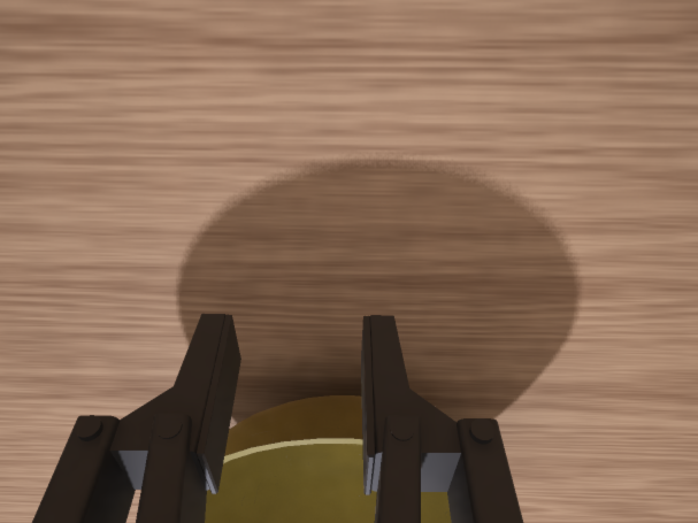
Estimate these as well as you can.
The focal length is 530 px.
camera range to the bowl @ (303, 474) (cm):
25.6
pixel (109, 105) depth value (cm):
13.2
closer one (pixel (661, 483), pixel (75, 284)):
pixel (75, 284)
greater camera distance (pixel (388, 324), pixel (89, 302)):
pixel (89, 302)
which farther pixel (54, 102) vs pixel (173, 291):
pixel (173, 291)
line length the bowl @ (303, 474) to pixel (75, 284) (cm):
14.2
